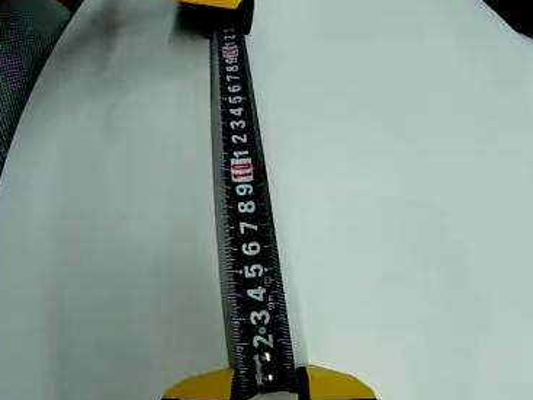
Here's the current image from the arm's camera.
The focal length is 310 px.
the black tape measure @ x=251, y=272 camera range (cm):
12.0
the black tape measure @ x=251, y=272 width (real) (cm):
2.3
